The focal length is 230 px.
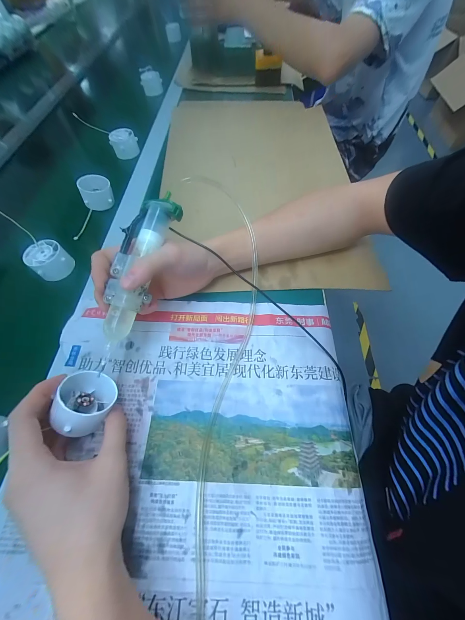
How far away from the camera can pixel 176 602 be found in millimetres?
187

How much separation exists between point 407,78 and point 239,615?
1.09 meters

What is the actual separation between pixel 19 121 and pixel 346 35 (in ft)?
3.98

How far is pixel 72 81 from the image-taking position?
3.800 feet

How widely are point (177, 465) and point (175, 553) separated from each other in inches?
2.47

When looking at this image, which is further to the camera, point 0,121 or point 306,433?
point 0,121

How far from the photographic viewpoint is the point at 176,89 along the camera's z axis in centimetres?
66.6

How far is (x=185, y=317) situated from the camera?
31.3cm

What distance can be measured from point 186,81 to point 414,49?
575 mm

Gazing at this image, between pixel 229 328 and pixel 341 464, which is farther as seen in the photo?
pixel 229 328

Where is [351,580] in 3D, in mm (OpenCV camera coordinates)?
(98, 221, 192)

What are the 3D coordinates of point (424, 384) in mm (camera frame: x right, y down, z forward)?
(219, 85, 268)

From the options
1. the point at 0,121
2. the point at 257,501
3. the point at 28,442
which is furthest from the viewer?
the point at 0,121

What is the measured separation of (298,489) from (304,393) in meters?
0.09

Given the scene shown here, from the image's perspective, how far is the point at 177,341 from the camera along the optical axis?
0.30 m

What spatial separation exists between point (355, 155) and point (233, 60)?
46.1 cm

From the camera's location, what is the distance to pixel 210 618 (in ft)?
0.60

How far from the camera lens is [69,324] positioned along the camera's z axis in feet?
0.99

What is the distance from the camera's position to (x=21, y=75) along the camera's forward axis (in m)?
0.88

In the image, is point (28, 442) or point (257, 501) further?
point (257, 501)

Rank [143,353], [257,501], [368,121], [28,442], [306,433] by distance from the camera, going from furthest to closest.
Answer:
1. [368,121]
2. [143,353]
3. [306,433]
4. [257,501]
5. [28,442]

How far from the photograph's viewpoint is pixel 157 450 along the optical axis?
23.8 centimetres

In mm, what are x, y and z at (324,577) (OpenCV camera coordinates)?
(75, 219, 192)
